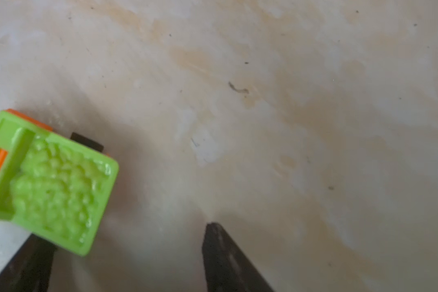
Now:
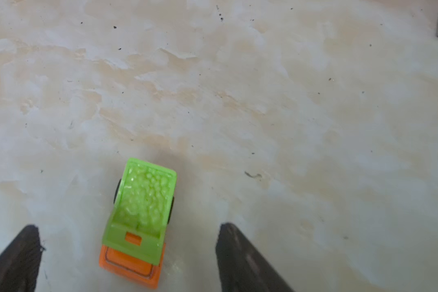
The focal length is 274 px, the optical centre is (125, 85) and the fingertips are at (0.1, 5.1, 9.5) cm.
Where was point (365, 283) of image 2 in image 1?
[337, 243]
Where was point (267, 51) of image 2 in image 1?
out of view
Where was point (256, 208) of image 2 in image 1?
[229, 127]
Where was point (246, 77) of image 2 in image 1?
out of view
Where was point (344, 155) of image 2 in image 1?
[363, 94]
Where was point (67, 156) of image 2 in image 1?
[1, 6]
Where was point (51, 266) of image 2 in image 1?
out of view
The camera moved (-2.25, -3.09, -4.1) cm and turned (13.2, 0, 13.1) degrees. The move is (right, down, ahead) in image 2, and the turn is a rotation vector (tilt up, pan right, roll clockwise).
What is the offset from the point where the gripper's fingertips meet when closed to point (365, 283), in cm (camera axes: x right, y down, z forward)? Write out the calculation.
Same point in image 1: (337, 243)
Lens distortion: small, but non-square pixels can throw off triangulation
Depth ≈ 13.1 cm
Right of the camera ≈ 11.5 cm
Down from the camera ≈ 8.9 cm
From the fingertips = (right, down, depth) - fingertips = (11.5, 8.9, 13.1) - (0.1, 5.1, 9.5) = (11.4, 3.8, 3.6) cm
Would closing now pinch that exact spot? no
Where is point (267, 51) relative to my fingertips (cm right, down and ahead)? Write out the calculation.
Same point in image 1: out of view, so can't triangulate
Depth ≈ 19.1 cm
Right of the camera ≈ 9.9 cm
Down from the camera ≈ -2.2 cm
From the fingertips = (right, down, depth) - fingertips = (9.9, -2.2, 19.1) - (0.1, 5.1, 9.5) = (9.8, -7.3, 9.6) cm
Would closing now pinch that exact spot? no
